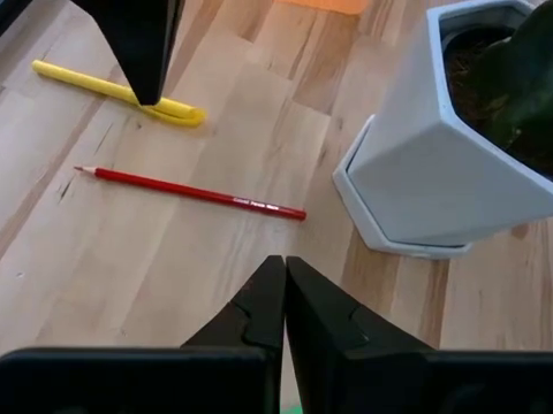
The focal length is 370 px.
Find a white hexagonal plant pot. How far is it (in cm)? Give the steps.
Location: (436, 189)
Edge pixels: (409, 49), (503, 228)
Apparent size = √((503 − 409)² + (228 − 49)²) = 202 px
Real size ≈ 11.6 cm
Depth = focal length × real size ÷ apparent size = 370 × 11.6 ÷ 202 = 21.2 cm
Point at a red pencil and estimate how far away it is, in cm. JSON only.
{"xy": [113, 176], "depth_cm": 26.9}
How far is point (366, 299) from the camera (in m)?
0.280
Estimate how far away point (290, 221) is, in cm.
29.0
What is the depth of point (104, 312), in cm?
23.8
